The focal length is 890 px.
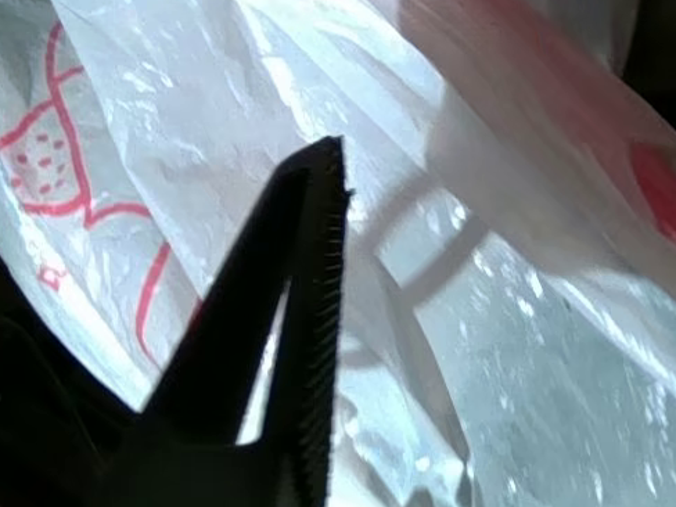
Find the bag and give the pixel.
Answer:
[335,45]

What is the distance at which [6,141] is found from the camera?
252 mm

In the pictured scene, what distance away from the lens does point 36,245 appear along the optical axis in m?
0.26

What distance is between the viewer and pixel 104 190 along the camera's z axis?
247 mm

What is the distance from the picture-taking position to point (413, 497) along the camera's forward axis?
241 mm

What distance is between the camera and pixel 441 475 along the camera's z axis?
23.2 cm

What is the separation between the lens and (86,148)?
0.814 feet
